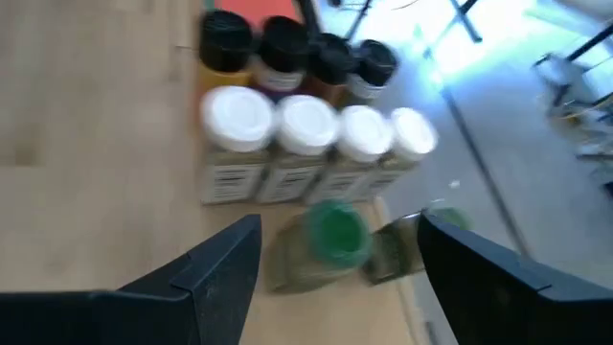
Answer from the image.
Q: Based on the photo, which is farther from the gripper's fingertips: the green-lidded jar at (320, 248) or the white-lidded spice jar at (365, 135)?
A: the white-lidded spice jar
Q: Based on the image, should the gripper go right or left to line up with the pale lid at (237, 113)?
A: left
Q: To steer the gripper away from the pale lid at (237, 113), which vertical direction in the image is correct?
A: down
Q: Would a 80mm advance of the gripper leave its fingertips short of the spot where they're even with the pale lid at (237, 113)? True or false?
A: true
